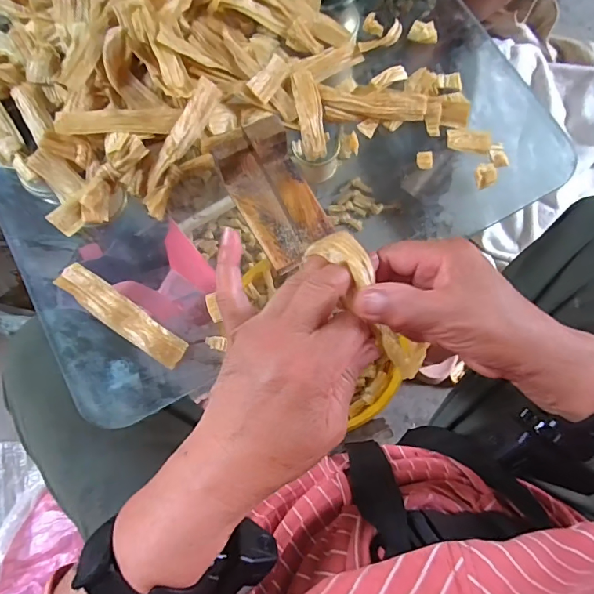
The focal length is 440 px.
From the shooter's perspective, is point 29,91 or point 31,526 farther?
point 31,526

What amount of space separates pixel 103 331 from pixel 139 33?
25.0cm

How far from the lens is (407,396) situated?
31.45 inches

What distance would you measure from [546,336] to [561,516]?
7.47 inches

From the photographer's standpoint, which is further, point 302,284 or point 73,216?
point 73,216

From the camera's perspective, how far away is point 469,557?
23.0 centimetres

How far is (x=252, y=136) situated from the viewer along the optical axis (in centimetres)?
34.8

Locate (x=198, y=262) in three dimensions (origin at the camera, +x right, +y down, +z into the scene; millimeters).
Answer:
(-147, -51, 658)

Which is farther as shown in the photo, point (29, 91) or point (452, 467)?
point (29, 91)

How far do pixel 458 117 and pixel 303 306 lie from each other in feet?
0.931

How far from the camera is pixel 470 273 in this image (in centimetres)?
24.3

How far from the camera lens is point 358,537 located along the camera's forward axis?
0.277 meters

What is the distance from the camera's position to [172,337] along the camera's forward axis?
360 millimetres

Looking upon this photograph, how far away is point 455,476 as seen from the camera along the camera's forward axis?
33.0 centimetres

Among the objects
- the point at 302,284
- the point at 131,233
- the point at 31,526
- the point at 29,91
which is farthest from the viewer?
the point at 31,526

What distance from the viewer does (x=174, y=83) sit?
1.232 ft

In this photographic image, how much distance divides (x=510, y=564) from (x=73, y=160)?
17.20 inches

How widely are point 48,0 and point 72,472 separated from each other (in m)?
0.437

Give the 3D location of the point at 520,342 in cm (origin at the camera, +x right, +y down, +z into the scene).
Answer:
(12.0, 2.4, 23.5)

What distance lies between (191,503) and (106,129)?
319 mm

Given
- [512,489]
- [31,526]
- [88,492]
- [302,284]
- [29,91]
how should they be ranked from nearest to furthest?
1. [302,284]
2. [512,489]
3. [88,492]
4. [29,91]
5. [31,526]

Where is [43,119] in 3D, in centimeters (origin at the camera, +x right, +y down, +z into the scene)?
(-23.0, -16.1, 39.9)

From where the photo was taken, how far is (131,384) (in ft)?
1.188
